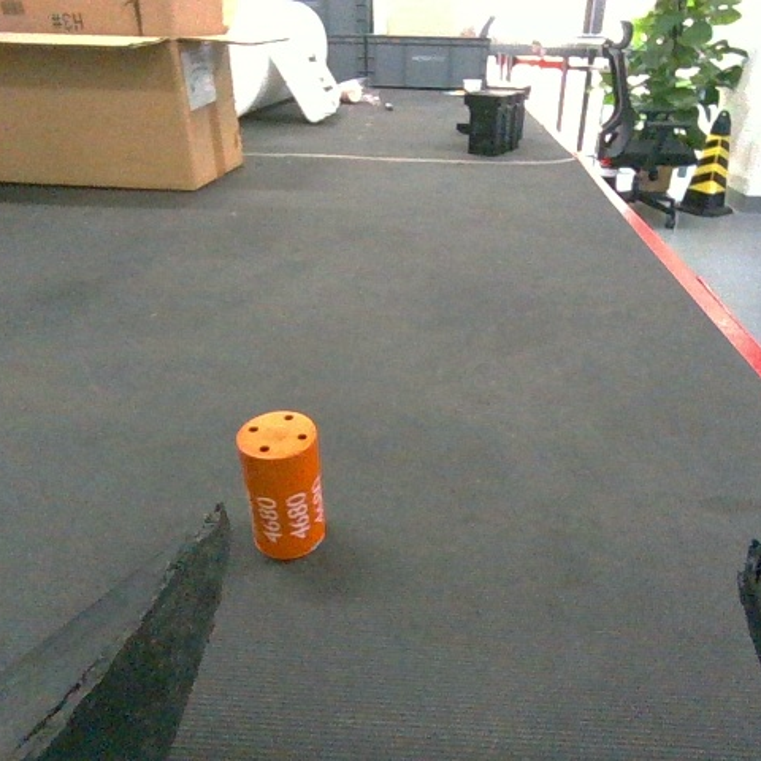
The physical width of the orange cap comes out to 4.2 centimeters.
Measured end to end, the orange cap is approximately 9.0 centimeters.
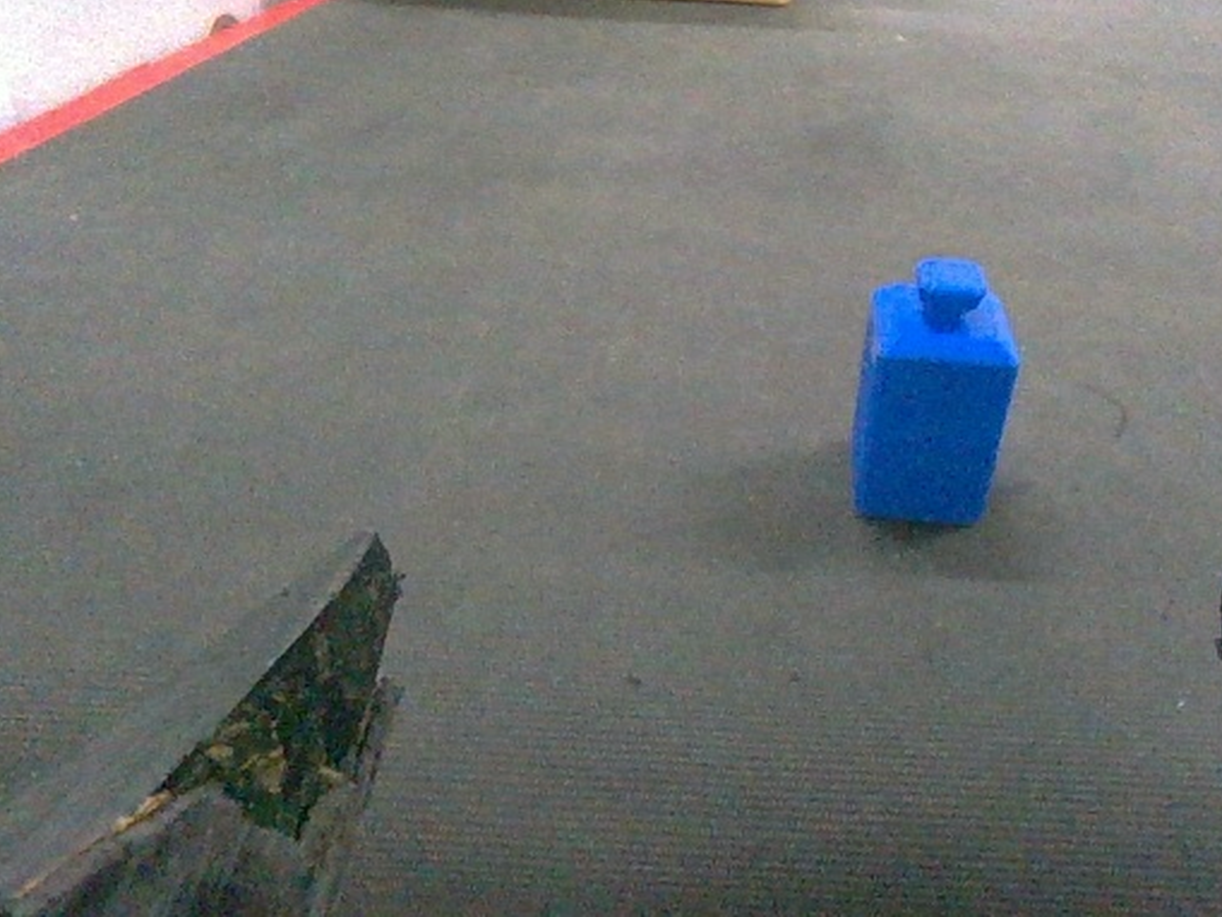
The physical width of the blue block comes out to 5.0 centimeters.
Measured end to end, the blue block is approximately 9.3 centimeters.
